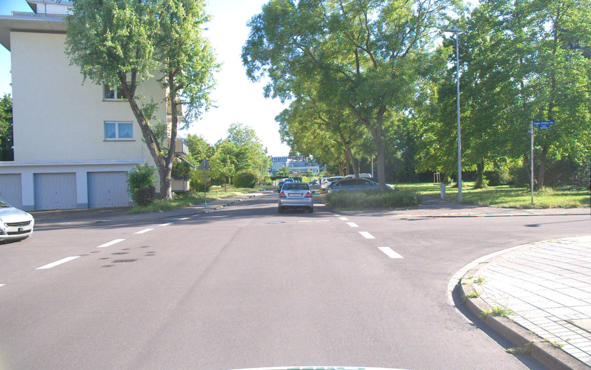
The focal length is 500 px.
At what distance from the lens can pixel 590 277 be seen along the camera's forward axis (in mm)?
6900

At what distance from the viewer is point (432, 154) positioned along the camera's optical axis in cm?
5474

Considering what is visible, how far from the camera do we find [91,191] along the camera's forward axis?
100ft

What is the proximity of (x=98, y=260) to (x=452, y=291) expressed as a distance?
7.13 metres

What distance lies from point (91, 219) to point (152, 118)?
15.5 metres

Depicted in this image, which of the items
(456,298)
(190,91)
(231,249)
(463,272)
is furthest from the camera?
(190,91)

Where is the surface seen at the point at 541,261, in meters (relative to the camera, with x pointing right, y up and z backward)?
(4.12, -1.29, -8.50)

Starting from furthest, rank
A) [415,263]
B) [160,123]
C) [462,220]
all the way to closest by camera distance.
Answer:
[160,123] → [462,220] → [415,263]

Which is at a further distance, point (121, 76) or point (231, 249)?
point (121, 76)

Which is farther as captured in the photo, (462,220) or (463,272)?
(462,220)

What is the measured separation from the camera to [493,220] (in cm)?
1635

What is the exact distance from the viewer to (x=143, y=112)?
36.8 m

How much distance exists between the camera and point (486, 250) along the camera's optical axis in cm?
1039

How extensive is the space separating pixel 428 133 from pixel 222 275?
178 ft

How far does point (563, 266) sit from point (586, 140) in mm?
27064

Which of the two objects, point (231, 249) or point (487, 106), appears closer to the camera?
point (231, 249)

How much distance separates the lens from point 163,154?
34362 millimetres

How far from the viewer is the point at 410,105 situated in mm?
27536

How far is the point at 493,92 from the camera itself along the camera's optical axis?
33508 mm

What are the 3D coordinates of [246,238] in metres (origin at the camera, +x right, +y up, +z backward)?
(-1.46, -1.45, -13.45)

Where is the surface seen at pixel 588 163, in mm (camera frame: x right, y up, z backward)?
(19622, 1191, -33777)

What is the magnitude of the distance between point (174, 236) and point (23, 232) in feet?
13.4

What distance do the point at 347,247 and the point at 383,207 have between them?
13713 millimetres
